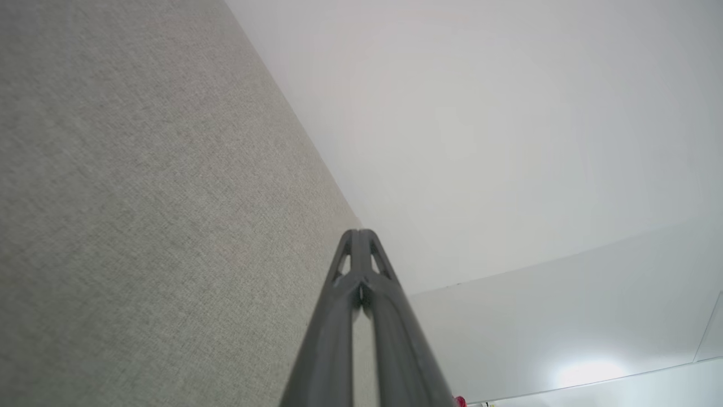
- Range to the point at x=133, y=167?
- The camera is separated from the point at x=133, y=167 by 6.2 in.
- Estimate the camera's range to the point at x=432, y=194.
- The photo places the point at x=432, y=194 at a depth of 26.5 in.
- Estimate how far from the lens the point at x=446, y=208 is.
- The distance between the lens and the point at x=446, y=208 is 27.2 in.
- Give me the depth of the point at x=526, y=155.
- The estimated depth of the point at x=526, y=155 from the camera is 22.1 in.
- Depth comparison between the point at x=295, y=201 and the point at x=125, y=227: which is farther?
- As for the point at x=295, y=201 and the point at x=125, y=227, the farther away is the point at x=295, y=201.
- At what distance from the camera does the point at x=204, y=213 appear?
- From where the picture was taken, the point at x=204, y=213 is about 7.5 in away.
